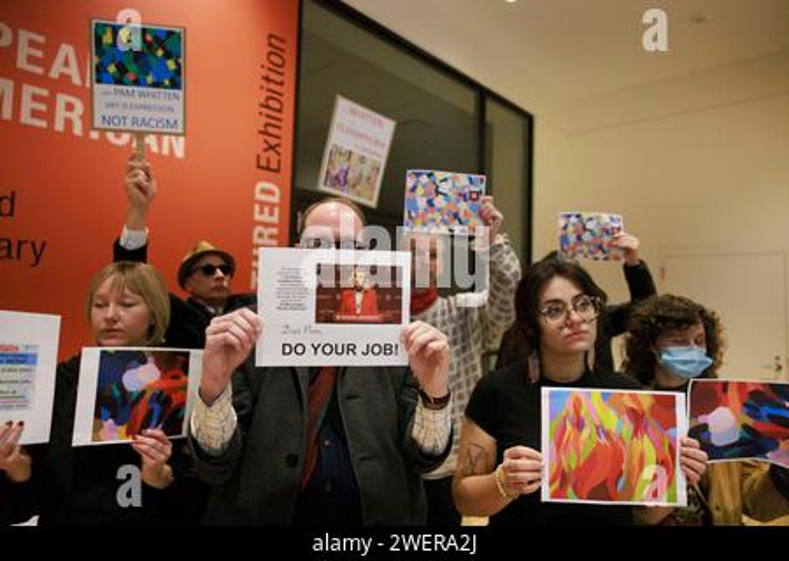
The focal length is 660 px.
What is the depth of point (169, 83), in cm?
153.1
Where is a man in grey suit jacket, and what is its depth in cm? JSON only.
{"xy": [349, 428], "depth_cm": 130.9}
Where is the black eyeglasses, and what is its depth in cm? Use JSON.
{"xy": [334, 244], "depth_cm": 139.3}
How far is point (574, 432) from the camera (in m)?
1.340
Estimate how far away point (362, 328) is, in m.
1.296
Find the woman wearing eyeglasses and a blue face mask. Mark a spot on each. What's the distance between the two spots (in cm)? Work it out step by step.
Woman wearing eyeglasses: pixel (516, 404), depth ≈ 142.2 cm
Blue face mask: pixel (684, 362), depth ≈ 158.3 cm
Gap across the image ≈ 43.9 cm
Depth gap = 158.3 − 142.2 = 16.1 cm
Straight-line distance = √(gap across the image² + depth gap²) = √(43.9² + 16.1²) = 46.8 cm
